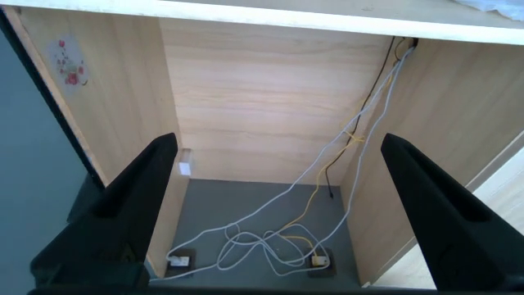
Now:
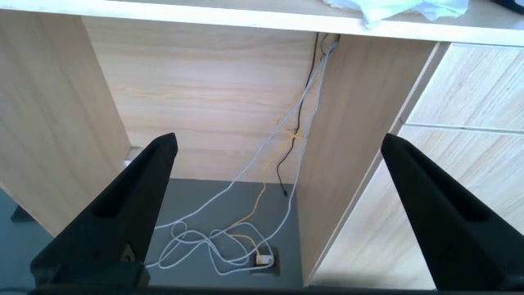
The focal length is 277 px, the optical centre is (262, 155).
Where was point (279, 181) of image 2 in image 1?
[327, 183]
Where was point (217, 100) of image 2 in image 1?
[279, 103]
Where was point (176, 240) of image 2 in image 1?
[231, 242]
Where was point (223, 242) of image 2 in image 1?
[277, 243]
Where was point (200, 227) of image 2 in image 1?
[253, 229]
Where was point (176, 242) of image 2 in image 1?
[231, 243]
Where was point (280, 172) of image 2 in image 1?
[329, 174]
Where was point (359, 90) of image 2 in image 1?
[461, 96]
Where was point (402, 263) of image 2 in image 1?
hidden
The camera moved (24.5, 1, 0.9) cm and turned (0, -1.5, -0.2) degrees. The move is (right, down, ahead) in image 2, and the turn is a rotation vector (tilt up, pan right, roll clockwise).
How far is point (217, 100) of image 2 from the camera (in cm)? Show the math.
Match in image 1: (279, 103)
Lens distortion: small
Corrected for the turn = (279, 103) rotated by (0, 1.5, 0.2) degrees = (286, 103)
Disparity in x = 286 - 217 = 69 px
Pixels from centre = 286 - 262 = 24 px
Depth = (focal length × move right - pixels from centre × move ahead) / disparity = (277 × 24.5 - 24 × 0.9) / 69 = (6786.5 - 21.6) / 69 = 6764.9 / 69 = 98.0 cm
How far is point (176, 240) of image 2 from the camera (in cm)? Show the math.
Match in image 1: (231, 242)
Lens distortion: small
Corrected for the turn = (231, 242) rotated by (0, 1.5, 0.2) degrees = (238, 242)
Disparity in x = 238 - 176 = 62 px
Pixels from centre = 238 - 262 = -24 px
Depth = (focal length × move right - pixels from centre × move ahead) / disparity = (277 × 24.5 - (-24) × 0.9) / 62 = (6786.5 - (-21.6)) / 62 = 6808.1 / 62 = 109.8 cm
